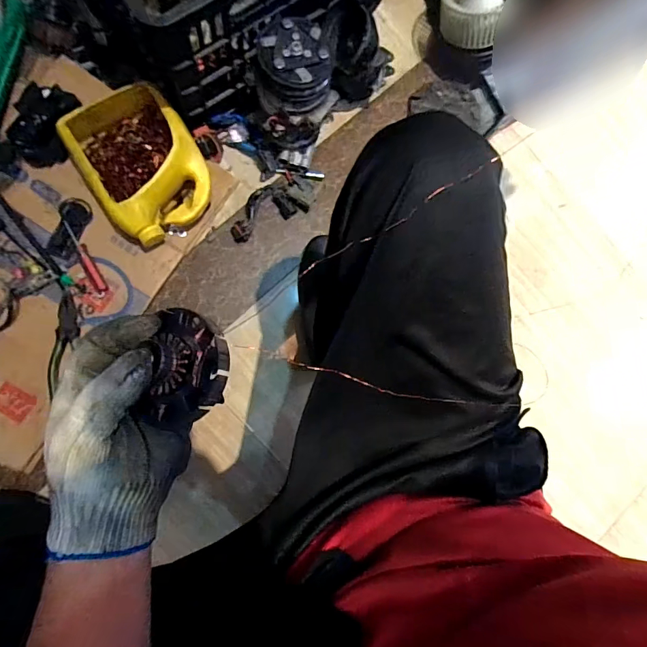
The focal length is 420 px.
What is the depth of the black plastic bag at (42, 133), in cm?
71.1
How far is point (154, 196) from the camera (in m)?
0.677
